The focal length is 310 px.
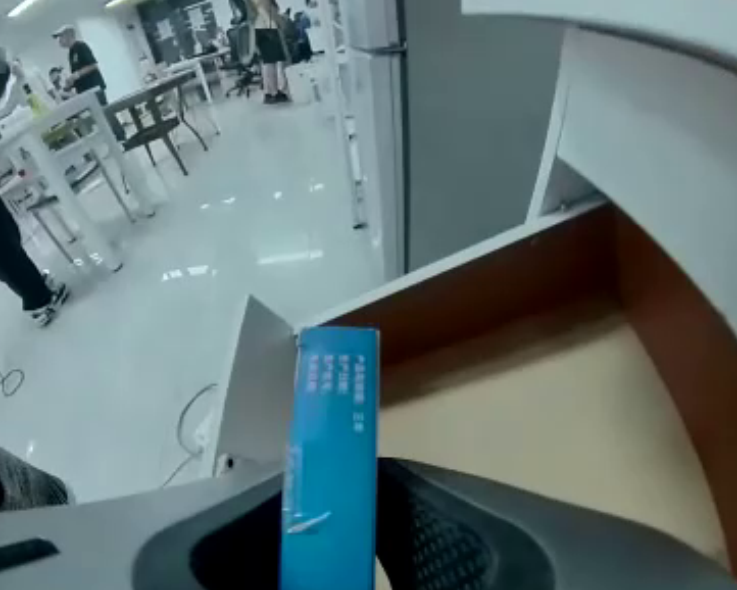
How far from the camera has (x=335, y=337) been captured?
0.09 metres

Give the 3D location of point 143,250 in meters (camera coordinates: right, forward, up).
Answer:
(-1.166, 1.371, 0.248)

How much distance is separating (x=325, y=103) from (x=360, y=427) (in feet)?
7.66

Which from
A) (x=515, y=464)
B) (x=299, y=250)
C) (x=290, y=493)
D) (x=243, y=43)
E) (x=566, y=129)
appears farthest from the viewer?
(x=243, y=43)

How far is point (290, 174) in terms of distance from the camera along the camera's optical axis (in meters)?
1.72

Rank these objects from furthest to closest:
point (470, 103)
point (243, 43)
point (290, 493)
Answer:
point (243, 43) > point (470, 103) > point (290, 493)

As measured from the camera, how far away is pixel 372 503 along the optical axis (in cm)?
6.5

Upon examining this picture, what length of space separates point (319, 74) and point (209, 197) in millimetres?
1111

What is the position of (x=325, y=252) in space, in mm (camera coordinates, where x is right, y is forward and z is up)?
(-169, 1199, 171)

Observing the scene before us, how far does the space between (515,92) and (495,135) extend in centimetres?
8.9

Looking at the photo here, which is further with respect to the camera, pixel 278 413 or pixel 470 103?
pixel 470 103

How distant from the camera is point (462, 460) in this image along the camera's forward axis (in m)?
0.23

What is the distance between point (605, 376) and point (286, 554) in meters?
0.26

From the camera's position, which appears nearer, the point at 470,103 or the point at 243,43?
the point at 470,103

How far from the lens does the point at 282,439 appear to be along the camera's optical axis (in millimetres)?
210

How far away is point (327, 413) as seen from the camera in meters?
0.07

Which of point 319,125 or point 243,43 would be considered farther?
point 243,43

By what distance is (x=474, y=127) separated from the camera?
0.53 meters

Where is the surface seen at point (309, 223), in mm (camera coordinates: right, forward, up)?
(-264, 1346, 323)

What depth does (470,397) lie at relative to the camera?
257mm

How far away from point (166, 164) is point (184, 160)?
0.664 feet

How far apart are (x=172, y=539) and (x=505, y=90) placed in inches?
26.18

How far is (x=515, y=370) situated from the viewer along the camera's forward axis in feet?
0.82
